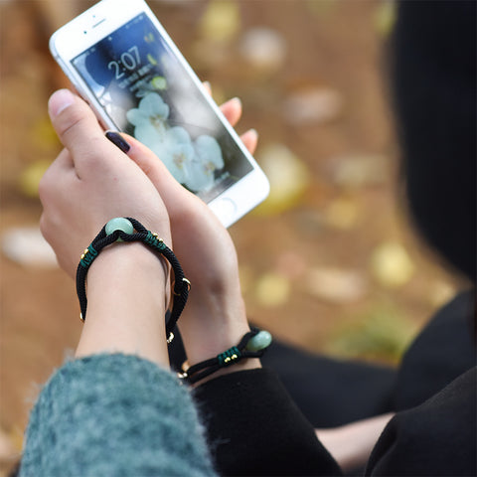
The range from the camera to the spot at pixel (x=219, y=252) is 51 centimeters.
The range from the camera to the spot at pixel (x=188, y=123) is 57 centimeters.
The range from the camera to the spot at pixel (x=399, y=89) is 51 centimeters.
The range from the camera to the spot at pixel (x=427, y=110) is 49 centimeters.
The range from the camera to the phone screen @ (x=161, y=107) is 56 centimeters.
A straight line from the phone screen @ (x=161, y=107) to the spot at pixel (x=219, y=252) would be 10 centimeters long.
